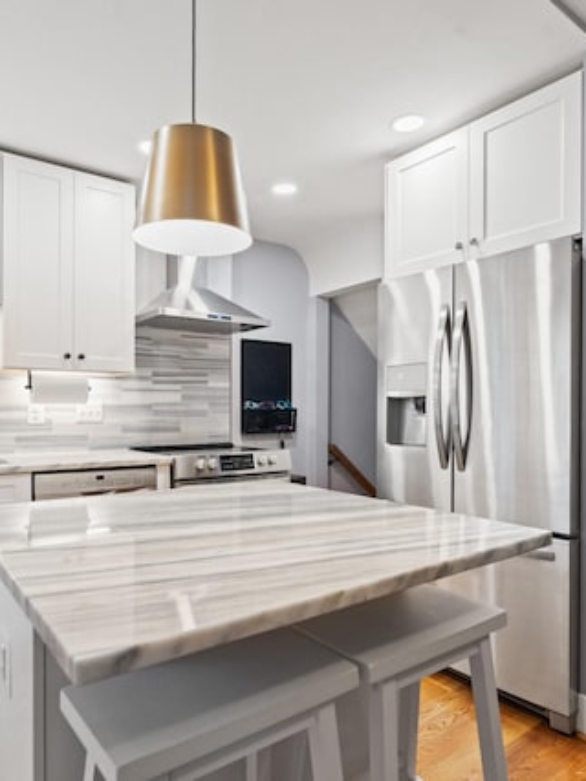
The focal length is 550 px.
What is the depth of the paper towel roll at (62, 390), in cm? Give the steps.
Endpoints: (25, 387), (90, 389)
True size ≈ 37.7 cm
Size in the image = sqrt((90 - 25)^2 + (389 - 387)^2) = 65 px
Distance from the camera = focal length * true size / size in the image = 550 * 37.7 / 65 = 319.0 cm
